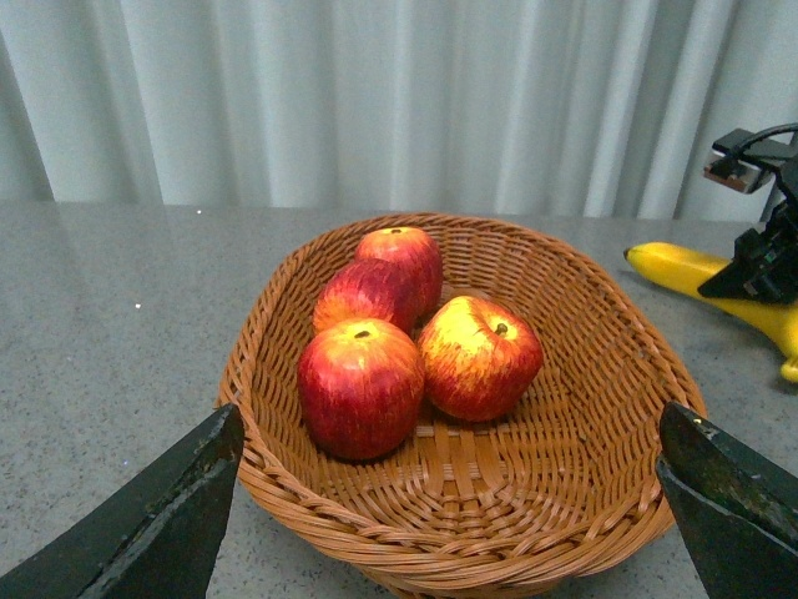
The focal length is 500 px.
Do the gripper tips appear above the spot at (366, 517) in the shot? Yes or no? yes
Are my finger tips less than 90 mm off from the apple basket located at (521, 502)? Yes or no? no
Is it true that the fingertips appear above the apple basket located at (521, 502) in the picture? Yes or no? yes
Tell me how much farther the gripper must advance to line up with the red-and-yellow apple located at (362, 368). 114 mm
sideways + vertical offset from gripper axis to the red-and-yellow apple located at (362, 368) 26 mm to the left; 75 mm down
